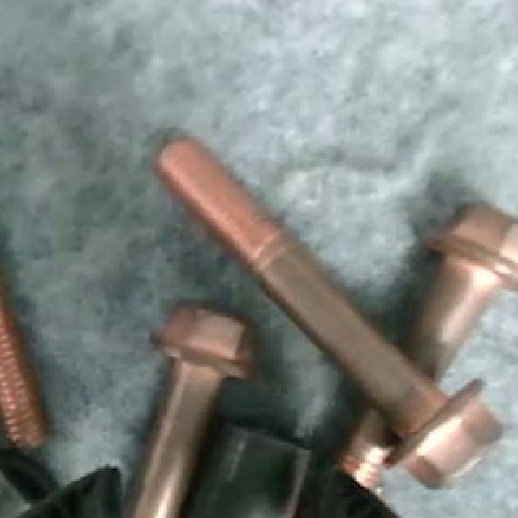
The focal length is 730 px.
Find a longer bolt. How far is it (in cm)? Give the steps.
Location: (444, 431)
Edges: (240, 184), (474, 462)
Size in pixels = sqrt((474 - 240)**2 + (462 - 184)**2) = 363 px
Real size ~ 6.1 cm
Distance = focal length * real size / size in pixels = 730 * 6.1 / 363 = 12.3 cm
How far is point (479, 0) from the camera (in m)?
0.13
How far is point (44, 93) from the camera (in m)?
0.14
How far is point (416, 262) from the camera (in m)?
0.13
